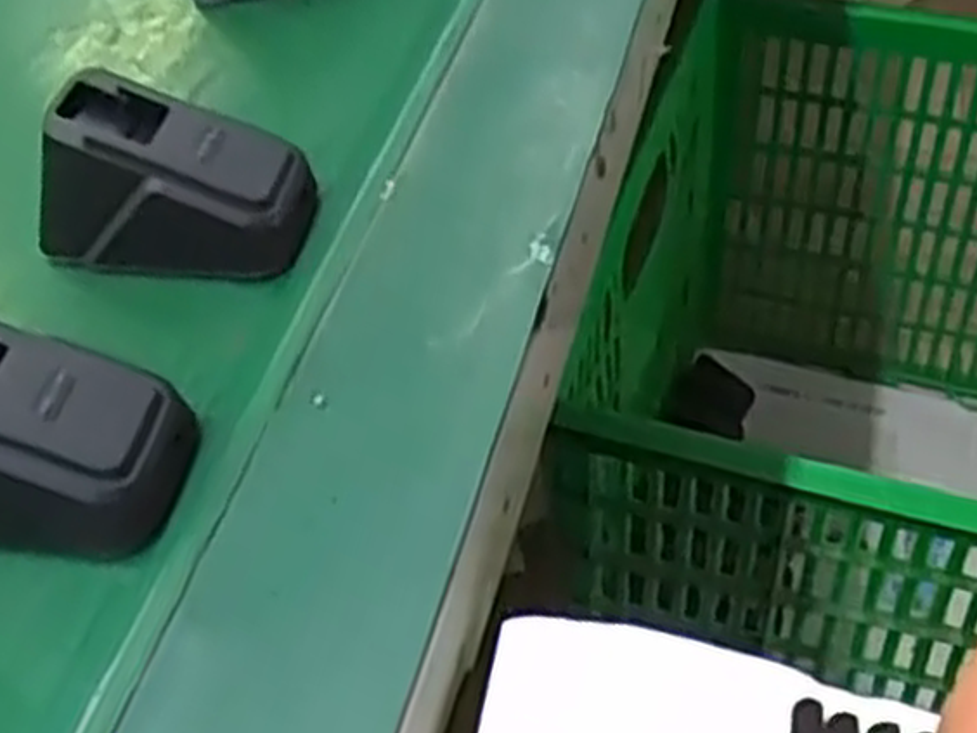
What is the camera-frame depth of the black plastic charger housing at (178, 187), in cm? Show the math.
Opposite edges: (41, 181), (316, 182)
Physical size parallel to the image plane ≈ 7.3 cm
Size in the image = √((316 - 41)² + (182 - 181)²) = 275 px
Focal length ≈ 1240 px
Distance = focal length · physical size / size in the image = 1240 · 7.3 / 275 = 32.9 cm
